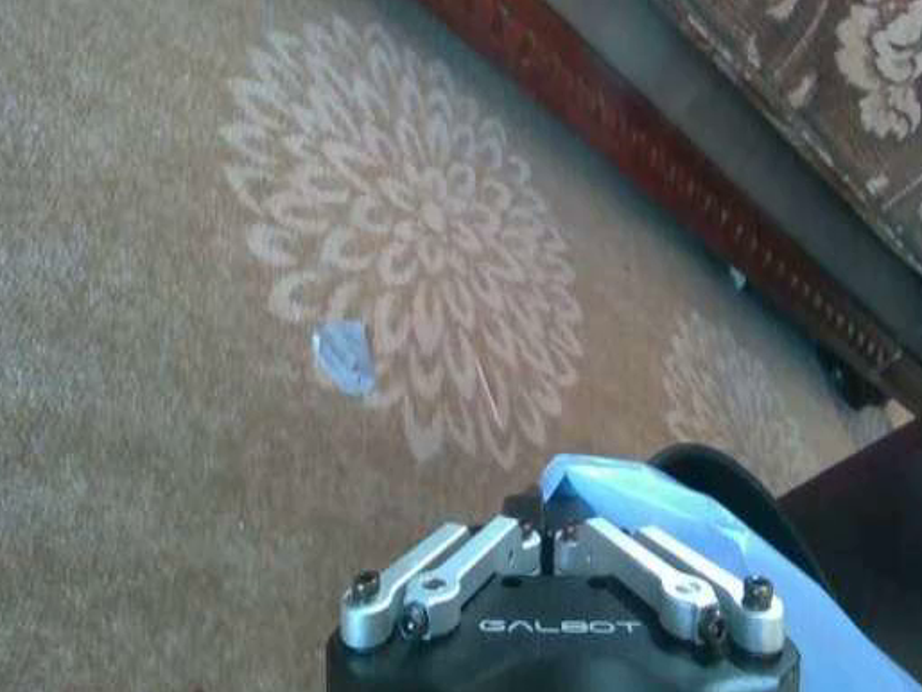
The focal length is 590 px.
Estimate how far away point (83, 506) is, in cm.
34.5
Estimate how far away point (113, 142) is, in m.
0.447
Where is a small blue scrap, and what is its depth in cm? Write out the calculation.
Pixel: (343, 354)
Endpoints: (317, 364), (370, 354)
Size in the image = √((370 - 317)² + (364 - 354)²) = 54 px
Real size ≈ 4.7 cm
Distance from the camera = focal length × real size / size in the image = 590 × 4.7 / 54 = 51.4 cm
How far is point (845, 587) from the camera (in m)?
0.648
